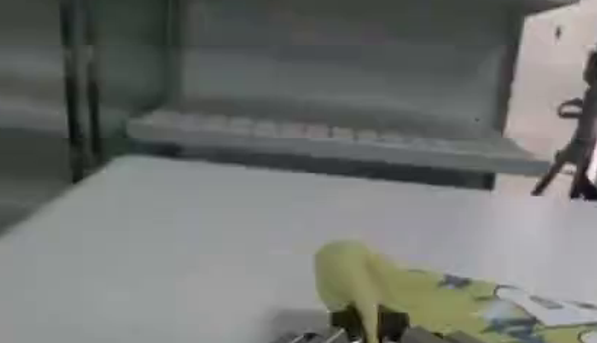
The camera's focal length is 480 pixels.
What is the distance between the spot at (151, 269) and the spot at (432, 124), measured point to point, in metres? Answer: 1.041 m.
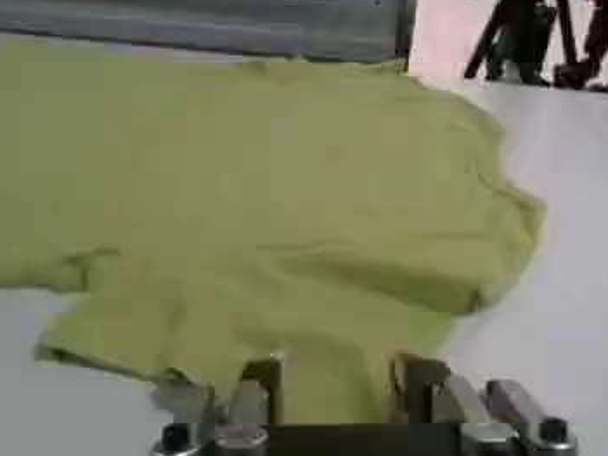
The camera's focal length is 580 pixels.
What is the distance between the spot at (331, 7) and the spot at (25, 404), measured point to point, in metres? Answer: 1.010 m.
